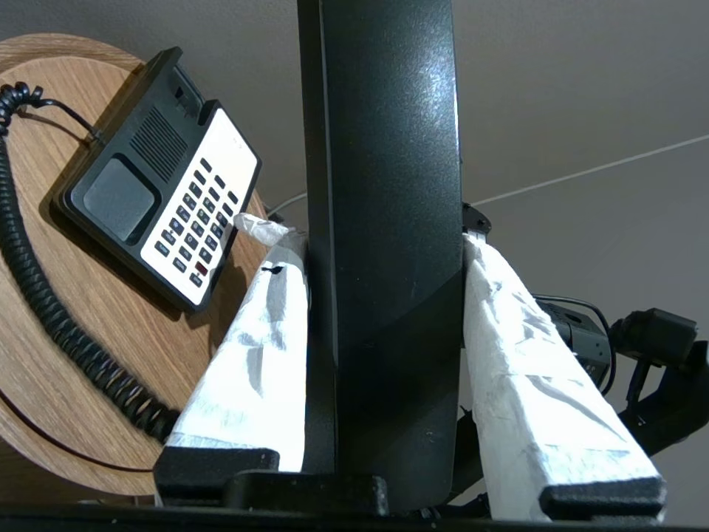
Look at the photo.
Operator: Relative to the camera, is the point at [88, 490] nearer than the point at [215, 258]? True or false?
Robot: true
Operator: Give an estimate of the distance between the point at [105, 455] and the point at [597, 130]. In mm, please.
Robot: It comes to 951 mm.
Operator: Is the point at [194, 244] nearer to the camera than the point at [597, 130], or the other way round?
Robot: The point at [194, 244] sits closer.
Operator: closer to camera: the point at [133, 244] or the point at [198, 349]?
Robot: The point at [133, 244] is closer.
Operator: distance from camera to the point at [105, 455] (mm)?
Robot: The point at [105, 455] sits about 355 mm away.
